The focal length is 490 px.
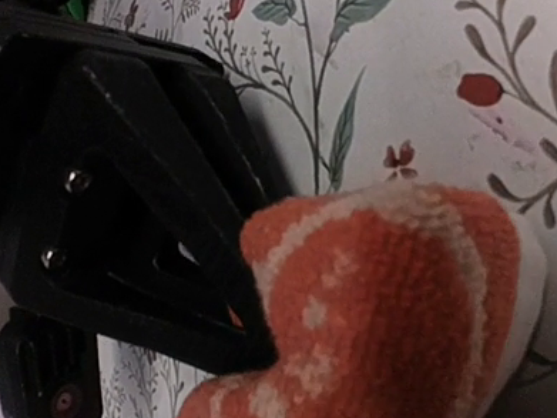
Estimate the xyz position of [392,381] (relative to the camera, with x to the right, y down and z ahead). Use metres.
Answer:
(0.015, 0.023, 0.059)

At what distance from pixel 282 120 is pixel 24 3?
0.294 feet

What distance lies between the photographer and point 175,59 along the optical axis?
0.384ft

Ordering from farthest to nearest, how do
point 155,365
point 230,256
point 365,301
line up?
1. point 155,365
2. point 230,256
3. point 365,301

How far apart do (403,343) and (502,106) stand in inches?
2.21

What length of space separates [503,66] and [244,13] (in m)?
0.10

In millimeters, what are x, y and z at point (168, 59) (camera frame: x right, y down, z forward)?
(-28, -37, 115)

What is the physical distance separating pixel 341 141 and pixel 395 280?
6.9cm

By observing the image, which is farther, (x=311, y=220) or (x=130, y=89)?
(x=130, y=89)

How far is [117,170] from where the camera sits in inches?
4.18

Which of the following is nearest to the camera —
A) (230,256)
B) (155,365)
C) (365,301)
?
(365,301)

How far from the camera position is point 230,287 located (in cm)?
9.6

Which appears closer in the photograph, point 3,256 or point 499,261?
point 499,261

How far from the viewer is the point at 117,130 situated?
0.09 m

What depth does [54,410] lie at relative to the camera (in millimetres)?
149

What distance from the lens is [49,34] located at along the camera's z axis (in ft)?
0.29

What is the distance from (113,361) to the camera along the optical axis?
234 millimetres

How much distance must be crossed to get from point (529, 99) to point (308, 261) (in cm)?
5.6

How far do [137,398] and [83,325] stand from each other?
11.8cm

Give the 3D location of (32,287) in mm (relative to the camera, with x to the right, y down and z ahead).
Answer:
(-62, 19, 110)

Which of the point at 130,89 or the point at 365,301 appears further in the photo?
the point at 130,89

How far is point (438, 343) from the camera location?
0.06 metres

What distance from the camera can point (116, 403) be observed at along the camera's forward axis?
232 millimetres
